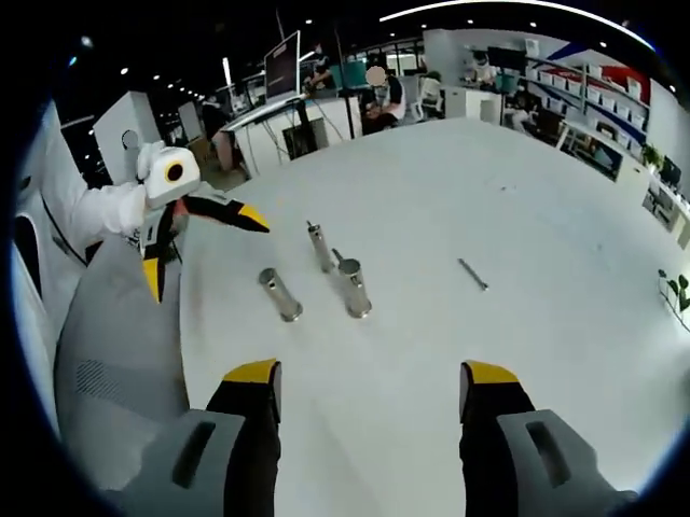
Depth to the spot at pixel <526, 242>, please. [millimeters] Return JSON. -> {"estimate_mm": 260}
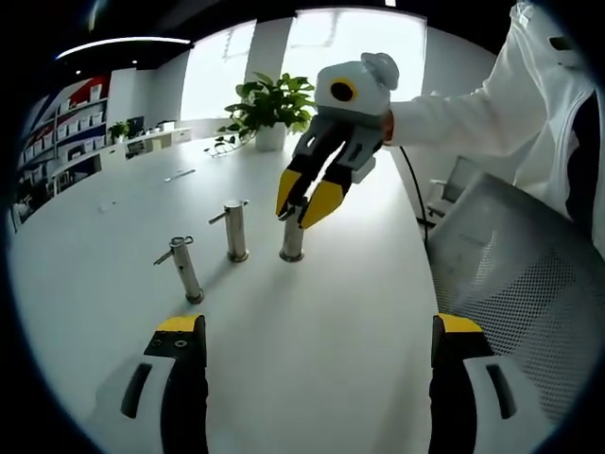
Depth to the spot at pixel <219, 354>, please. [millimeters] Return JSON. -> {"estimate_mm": 117}
